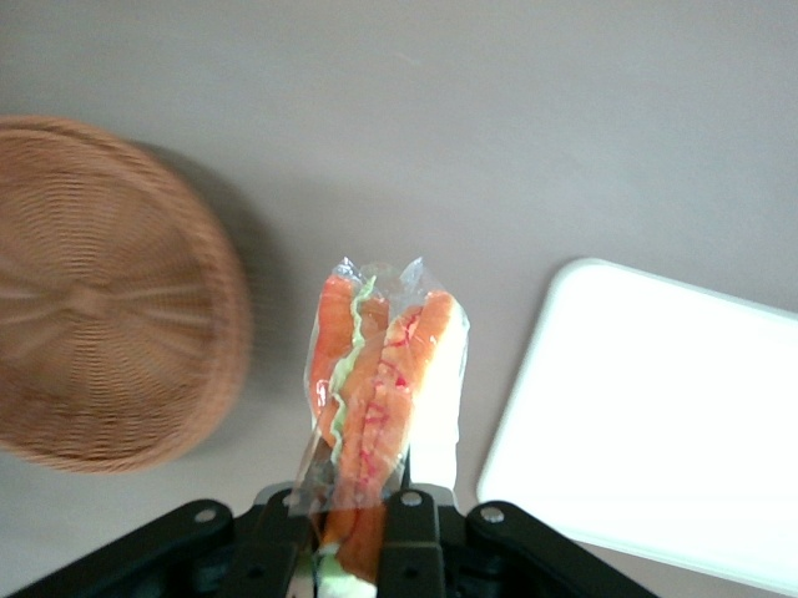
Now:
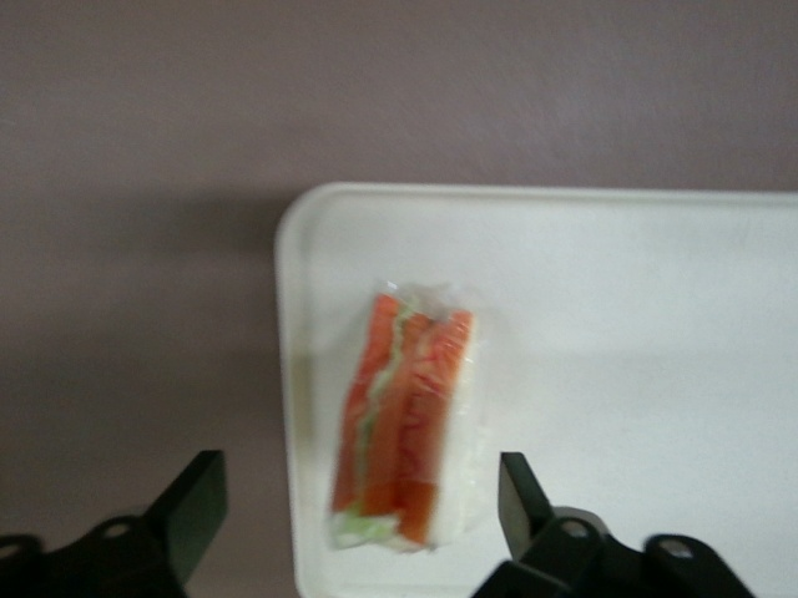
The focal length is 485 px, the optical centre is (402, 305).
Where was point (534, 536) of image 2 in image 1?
on the gripper
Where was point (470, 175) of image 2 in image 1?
[667, 267]
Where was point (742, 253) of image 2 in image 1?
out of view
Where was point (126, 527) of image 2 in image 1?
on the gripper
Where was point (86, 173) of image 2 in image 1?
[451, 210]
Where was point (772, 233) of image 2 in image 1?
out of view
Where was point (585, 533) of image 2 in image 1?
on the gripper
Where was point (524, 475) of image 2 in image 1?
on the gripper
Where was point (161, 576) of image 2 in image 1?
on the gripper
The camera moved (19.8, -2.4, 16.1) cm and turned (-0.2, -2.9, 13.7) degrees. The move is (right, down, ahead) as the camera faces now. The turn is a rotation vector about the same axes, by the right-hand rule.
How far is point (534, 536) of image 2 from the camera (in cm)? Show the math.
Same point in image 1: it moves with the camera, so can't triangulate
Depth by eye: about 11.3 cm
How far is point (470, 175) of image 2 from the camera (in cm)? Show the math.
Same point in image 1: (667, 267)
Lens distortion: small
With the camera's turn undone = (667, 267) rotated by (0.2, 2.9, -13.7) degrees = (682, 198)
Shift in x = 682 - 470 = 212 px
Pixels from centre = 682 - 402 = 280 px
Depth = (focal length * move right - pixels from centre * move ahead) / shift = (485 * 19.8 - 280 * 16.1) / 212 = (9603 - 4508) / 212 = 5095 / 212 = 24.0 cm
